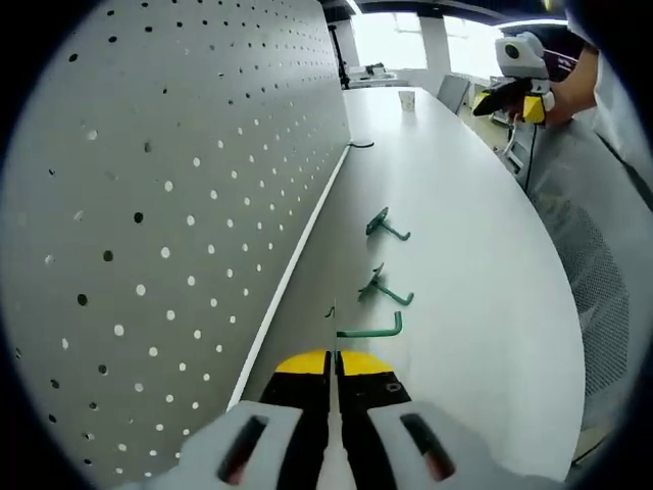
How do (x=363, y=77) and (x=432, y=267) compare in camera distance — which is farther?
(x=363, y=77)

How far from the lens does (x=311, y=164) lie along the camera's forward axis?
0.901 feet

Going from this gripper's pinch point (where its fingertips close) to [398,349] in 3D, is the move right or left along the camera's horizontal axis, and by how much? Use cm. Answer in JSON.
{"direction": "right", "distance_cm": 5.9}

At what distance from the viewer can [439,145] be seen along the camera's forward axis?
1.333 ft

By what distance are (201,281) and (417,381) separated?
17.3cm

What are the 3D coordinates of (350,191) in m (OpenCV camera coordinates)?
(0.032, -0.089, 0.326)

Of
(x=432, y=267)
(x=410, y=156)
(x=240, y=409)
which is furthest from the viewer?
(x=410, y=156)

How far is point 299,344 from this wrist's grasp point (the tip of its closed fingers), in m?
0.067

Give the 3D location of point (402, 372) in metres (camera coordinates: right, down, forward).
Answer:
(0.057, 0.097, 0.144)

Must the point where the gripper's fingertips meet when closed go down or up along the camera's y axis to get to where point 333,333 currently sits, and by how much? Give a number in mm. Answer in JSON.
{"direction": "down", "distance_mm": 23}

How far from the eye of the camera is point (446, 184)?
29.8cm

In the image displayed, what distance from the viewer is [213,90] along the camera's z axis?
0.102 m

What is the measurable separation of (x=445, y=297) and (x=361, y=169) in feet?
0.893

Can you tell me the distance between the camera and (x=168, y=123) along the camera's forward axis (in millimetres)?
80

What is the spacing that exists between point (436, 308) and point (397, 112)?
0.760 meters

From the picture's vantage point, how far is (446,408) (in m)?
0.112

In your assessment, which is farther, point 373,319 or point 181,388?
point 373,319

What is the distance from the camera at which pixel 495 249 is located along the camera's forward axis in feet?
0.651

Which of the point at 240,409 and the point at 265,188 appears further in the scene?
the point at 265,188

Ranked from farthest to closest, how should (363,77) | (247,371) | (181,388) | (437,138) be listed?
1. (363,77)
2. (437,138)
3. (247,371)
4. (181,388)

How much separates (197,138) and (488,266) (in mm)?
281

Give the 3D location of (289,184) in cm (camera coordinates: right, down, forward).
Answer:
(-4.4, -6.9, 22.2)

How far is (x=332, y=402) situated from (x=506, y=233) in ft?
0.901

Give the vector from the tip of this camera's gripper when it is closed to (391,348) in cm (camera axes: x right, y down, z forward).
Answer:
(5.3, 3.1, 3.5)

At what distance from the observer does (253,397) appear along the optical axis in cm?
14.6

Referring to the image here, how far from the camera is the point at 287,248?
228mm

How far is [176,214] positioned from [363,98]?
1.272 m
